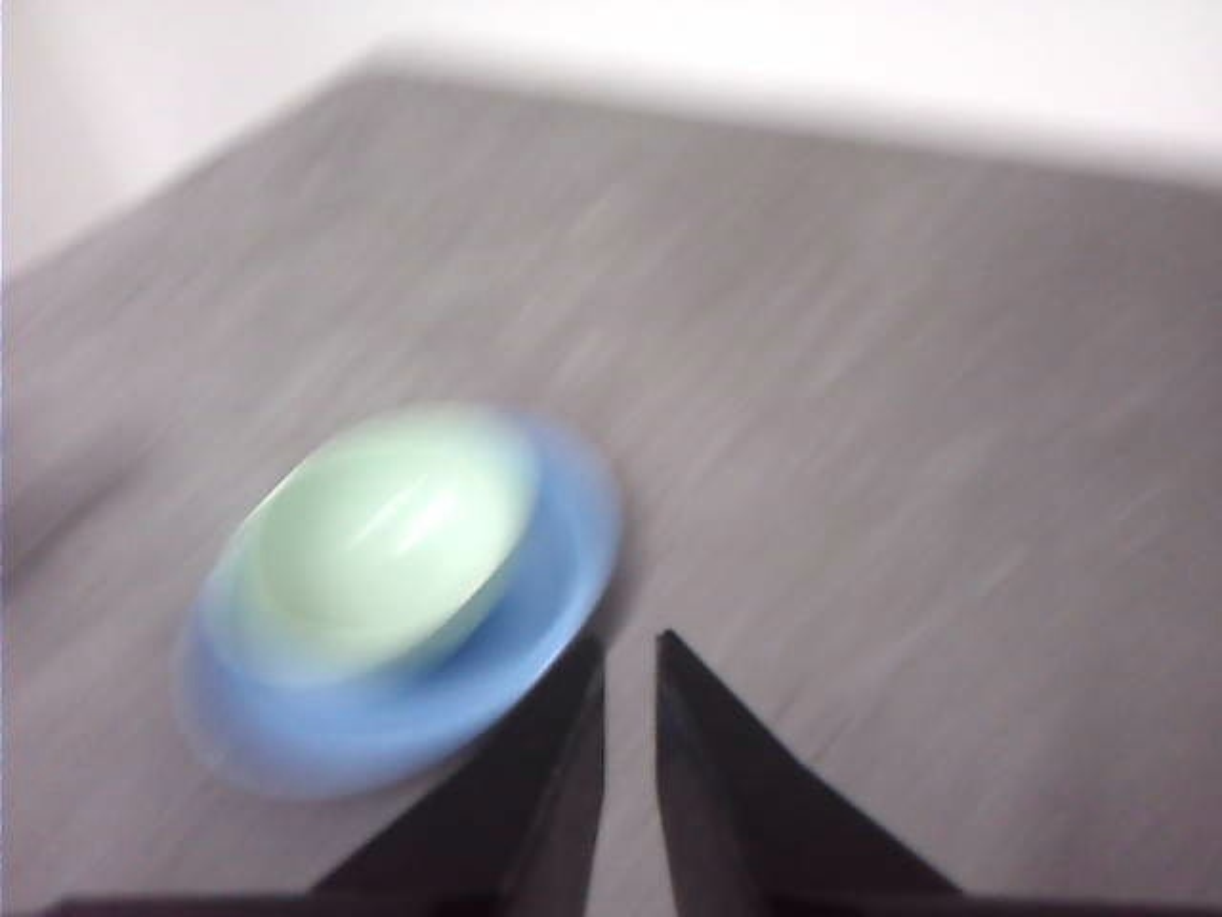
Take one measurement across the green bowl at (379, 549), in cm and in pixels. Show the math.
Real span ≈ 14.1 cm
Edges: (239, 564), (528, 521)
Span in the image = √((528 - 239)² + (564 - 521)²) = 292 px
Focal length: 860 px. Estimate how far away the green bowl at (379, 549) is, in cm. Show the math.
Depth = focal length · real span / span in the image = 860 · 14.1 / 292 = 41.5 cm
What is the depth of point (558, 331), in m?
0.599
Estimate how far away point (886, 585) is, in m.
0.420
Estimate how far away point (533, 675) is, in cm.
39.6
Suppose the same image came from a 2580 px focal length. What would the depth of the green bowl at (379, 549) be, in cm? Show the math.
Depth = focal length · real span / span in the image = 2580 · 14.1 / 292 = 124.6 cm
